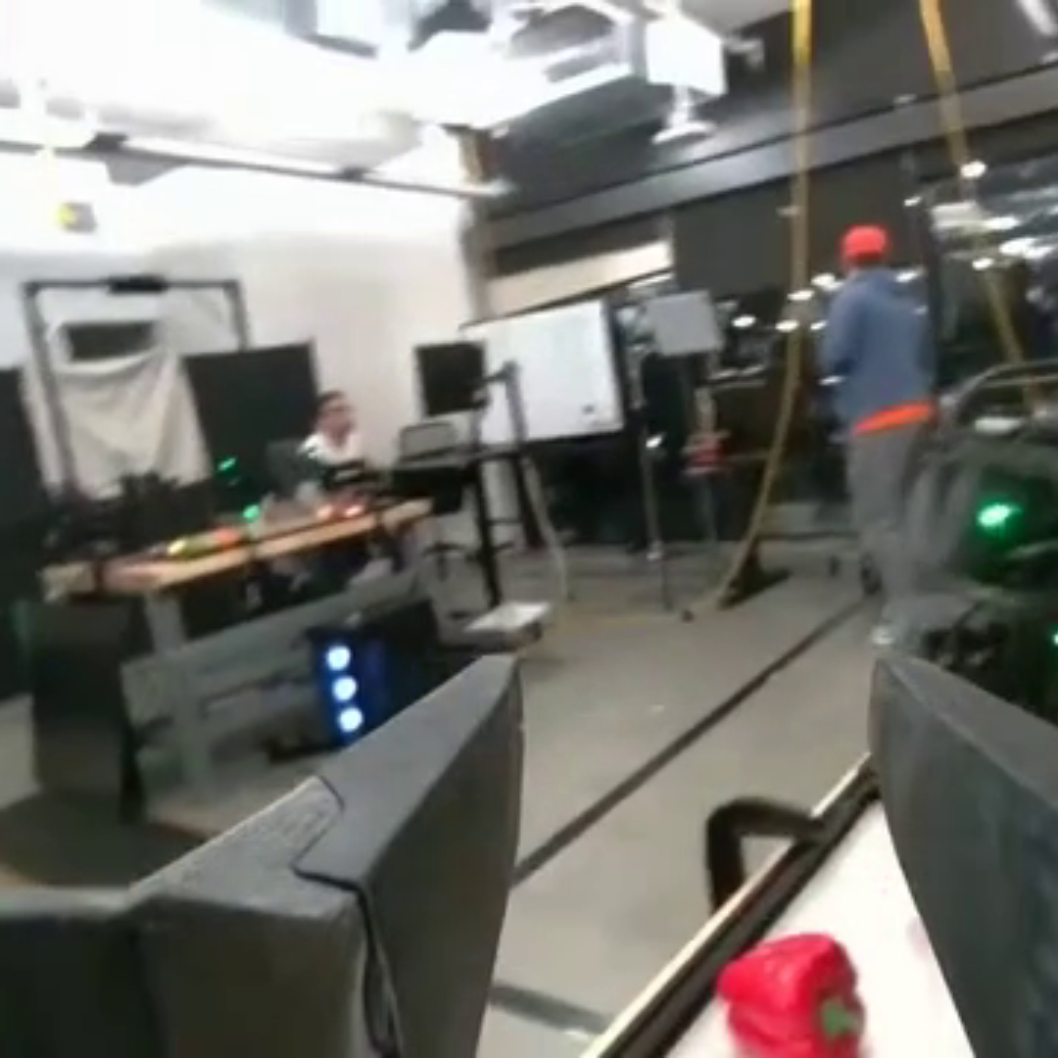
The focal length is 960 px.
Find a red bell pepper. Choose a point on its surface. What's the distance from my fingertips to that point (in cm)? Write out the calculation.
Where the fingertips would meet: at (697, 705), depth ~ 11.0 cm
Red bell pepper: at (786, 985), depth ~ 50.8 cm
Forward = object depth - fingertip depth = 50.8 - 11.0 = 39.8 cm
Right of the fingertips ~ 8.5 cm
Down from the fingertips ~ 22.1 cm
Straight-line distance = sqrt(forward**2 + right**2 + down**2) = sqrt(39.8**2 + 8.5**2 + 22.1**2) = 46.3 cm
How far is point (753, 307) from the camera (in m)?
4.80
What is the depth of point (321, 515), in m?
3.51
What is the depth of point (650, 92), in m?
4.80
